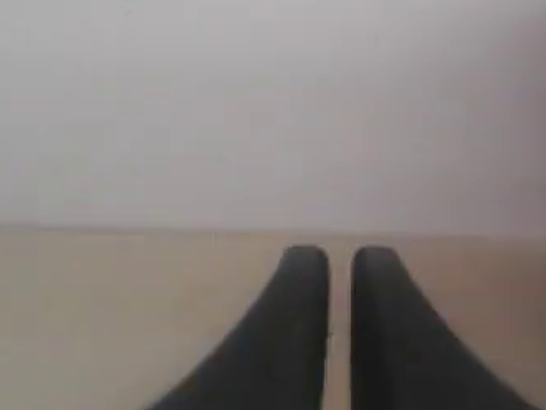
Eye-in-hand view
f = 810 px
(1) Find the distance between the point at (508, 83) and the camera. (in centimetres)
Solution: 52.7 centimetres
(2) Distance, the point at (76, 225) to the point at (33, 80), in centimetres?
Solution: 12.8 centimetres
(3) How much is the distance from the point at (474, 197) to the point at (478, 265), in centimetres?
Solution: 5.7 centimetres
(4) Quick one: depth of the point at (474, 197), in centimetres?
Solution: 59.0 centimetres
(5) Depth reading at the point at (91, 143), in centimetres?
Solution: 59.2 centimetres
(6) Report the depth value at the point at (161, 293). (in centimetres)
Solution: 61.1 centimetres
